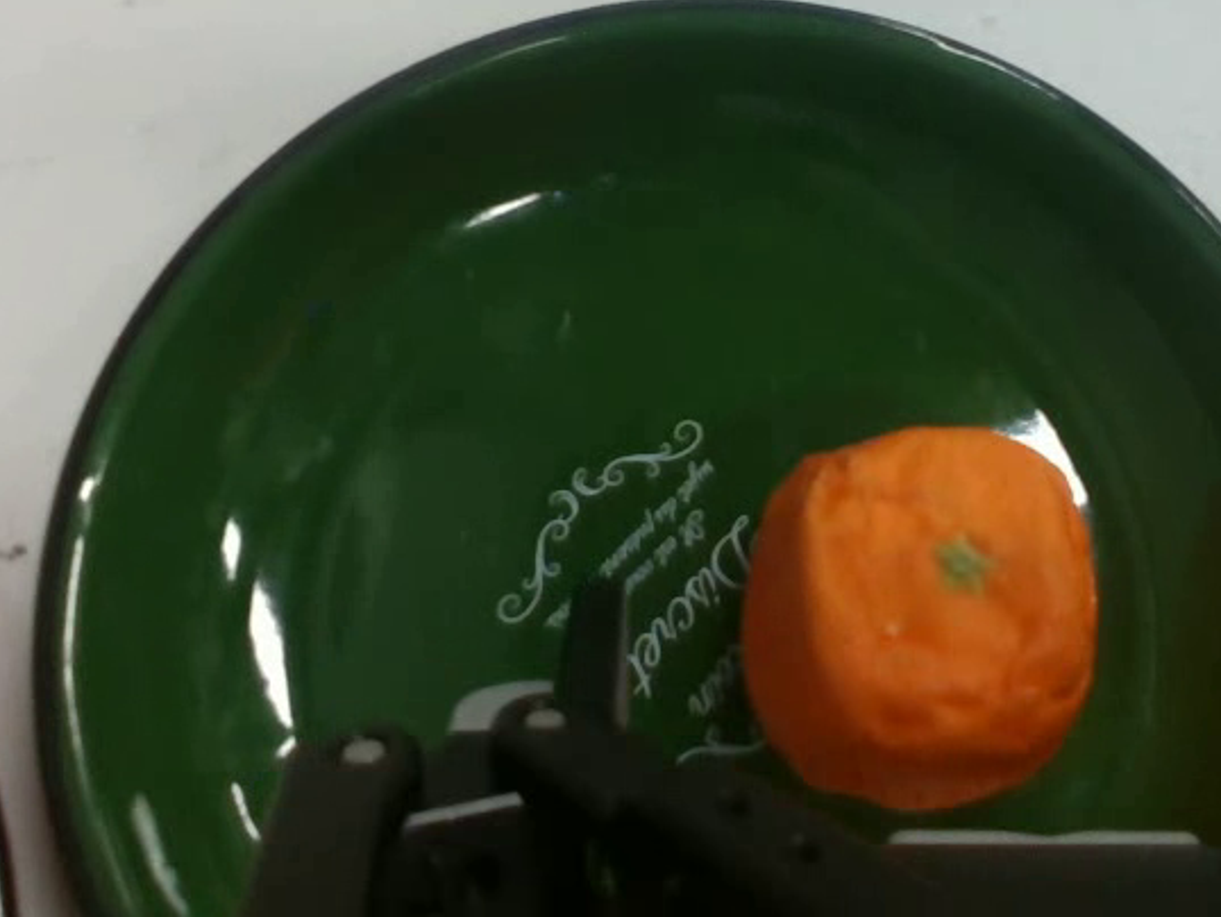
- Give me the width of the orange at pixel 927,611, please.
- About 0.060 meters
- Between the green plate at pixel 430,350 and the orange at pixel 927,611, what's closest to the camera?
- The orange
